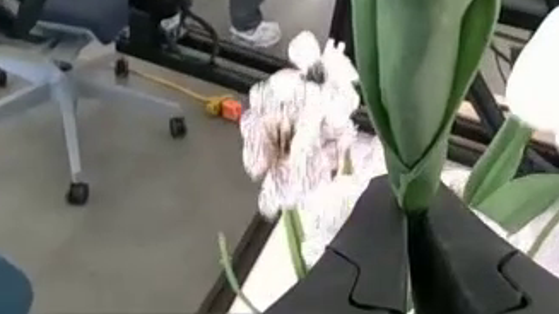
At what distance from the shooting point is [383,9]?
0.079 meters

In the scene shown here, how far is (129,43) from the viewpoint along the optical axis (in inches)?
27.35

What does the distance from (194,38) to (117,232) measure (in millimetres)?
957

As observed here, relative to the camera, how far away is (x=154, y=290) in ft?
4.683

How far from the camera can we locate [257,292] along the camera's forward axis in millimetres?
469

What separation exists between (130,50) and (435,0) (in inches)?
26.18

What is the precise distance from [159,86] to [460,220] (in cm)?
200.6

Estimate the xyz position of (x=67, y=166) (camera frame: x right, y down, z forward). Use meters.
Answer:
(-0.608, 0.023, 1.710)

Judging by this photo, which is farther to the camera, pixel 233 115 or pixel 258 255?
pixel 233 115

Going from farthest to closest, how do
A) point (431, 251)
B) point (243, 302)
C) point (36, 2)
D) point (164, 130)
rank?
point (164, 130) > point (243, 302) > point (36, 2) > point (431, 251)

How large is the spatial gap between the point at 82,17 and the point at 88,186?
0.522 metres

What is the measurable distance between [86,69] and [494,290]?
2049 mm

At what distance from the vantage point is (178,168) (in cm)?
175.0

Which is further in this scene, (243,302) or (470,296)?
(243,302)

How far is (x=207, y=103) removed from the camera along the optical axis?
78.60 inches

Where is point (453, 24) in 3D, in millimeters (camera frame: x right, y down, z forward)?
(26, -20, 78)

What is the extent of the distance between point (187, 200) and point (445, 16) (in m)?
1.607

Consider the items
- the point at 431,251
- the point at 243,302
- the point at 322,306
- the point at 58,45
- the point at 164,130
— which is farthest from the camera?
the point at 164,130

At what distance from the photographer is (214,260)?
1508mm

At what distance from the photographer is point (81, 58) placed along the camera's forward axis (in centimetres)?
202.7

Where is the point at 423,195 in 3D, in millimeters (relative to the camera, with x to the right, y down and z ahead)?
(24, 6, 90)

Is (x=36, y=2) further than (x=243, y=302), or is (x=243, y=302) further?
(x=243, y=302)

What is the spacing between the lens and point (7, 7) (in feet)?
1.352
